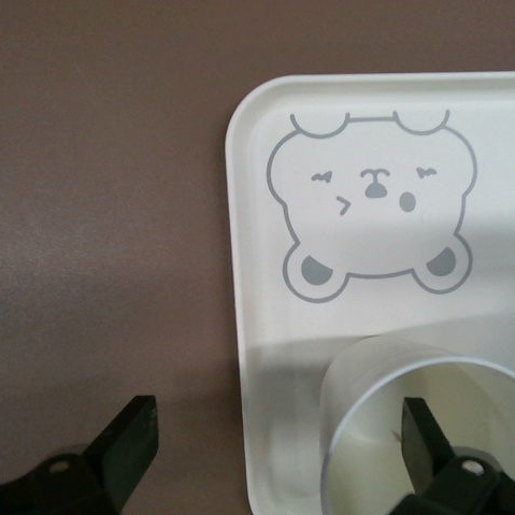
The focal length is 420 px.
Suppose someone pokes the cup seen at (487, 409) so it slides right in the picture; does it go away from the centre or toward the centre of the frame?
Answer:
away from the centre
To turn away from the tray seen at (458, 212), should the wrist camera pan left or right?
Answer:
left
